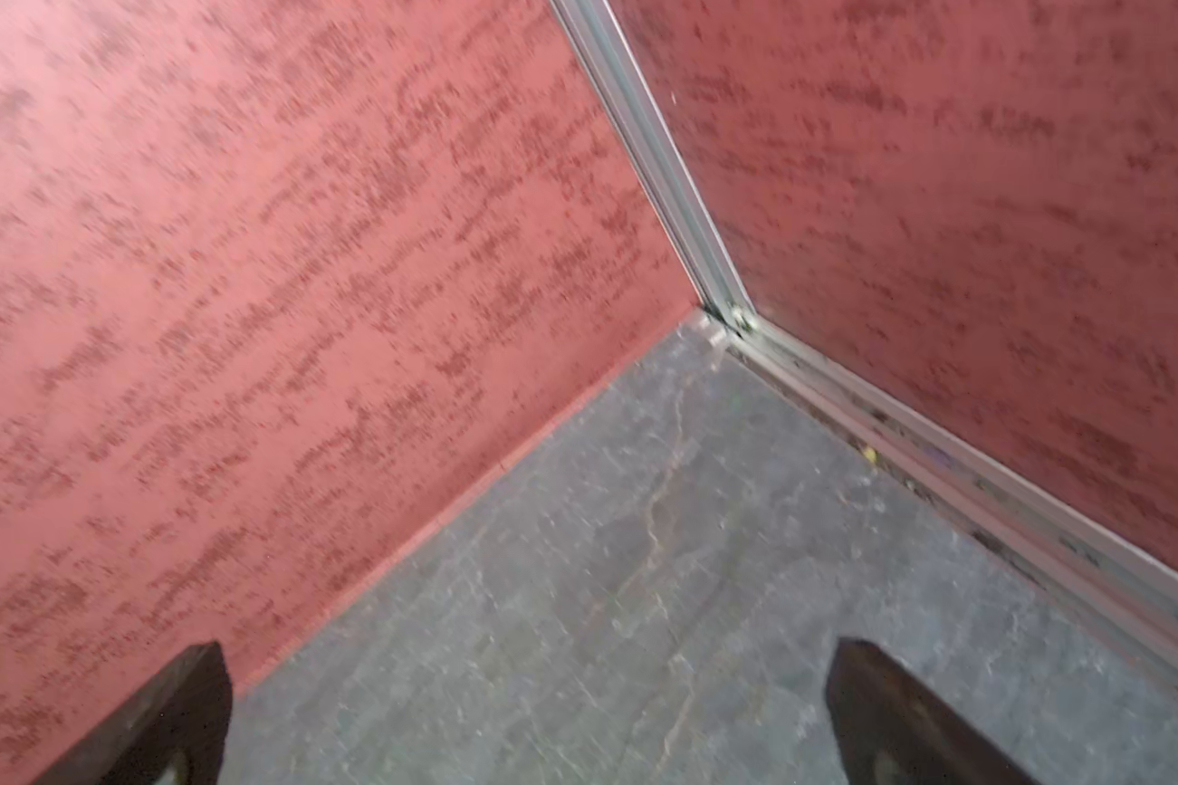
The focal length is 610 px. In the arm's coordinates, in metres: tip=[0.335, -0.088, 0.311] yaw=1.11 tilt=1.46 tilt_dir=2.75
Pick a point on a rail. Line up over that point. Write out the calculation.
Rail: at (1126, 585)
Going straight down, the gripper lands: below the image
Error right in the image ≈ 0.164 m
Error up in the image ≈ 0.154 m
Image right, in the arm's axes = (cos(yaw), sin(yaw)) = (cos(1.11), sin(1.11)) = (0.445, 0.896)
Image up, in the arm's axes = (-sin(yaw), cos(yaw)) = (-0.896, 0.445)
Move = error right * image right + error up * image up = 0.164 * (0.445, 0.896) + 0.154 * (-0.896, 0.445) = (-0.065, 0.215) m
Target = tip + move = (0.335, -0.088) + (-0.065, 0.215) = (0.270, 0.127) m
Distance to move = sqrt((-0.065)^2 + 0.215^2) = 0.225 m
Lined up before the move (within 0.02 m)? 0.225 >= 0.02, so no
